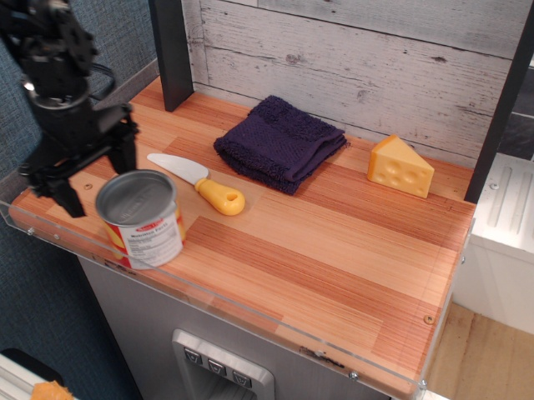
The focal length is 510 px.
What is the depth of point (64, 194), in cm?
40.0
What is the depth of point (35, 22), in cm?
28.2
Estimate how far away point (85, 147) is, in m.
0.394
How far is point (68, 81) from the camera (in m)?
0.347
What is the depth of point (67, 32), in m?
0.320
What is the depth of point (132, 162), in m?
0.443
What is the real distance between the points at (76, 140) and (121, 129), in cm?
4.7
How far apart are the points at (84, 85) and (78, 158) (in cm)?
6.7
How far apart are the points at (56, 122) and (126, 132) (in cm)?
6.5
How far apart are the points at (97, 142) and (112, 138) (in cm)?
1.3
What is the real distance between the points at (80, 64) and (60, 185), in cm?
10.0
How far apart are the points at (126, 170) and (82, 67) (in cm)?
12.2
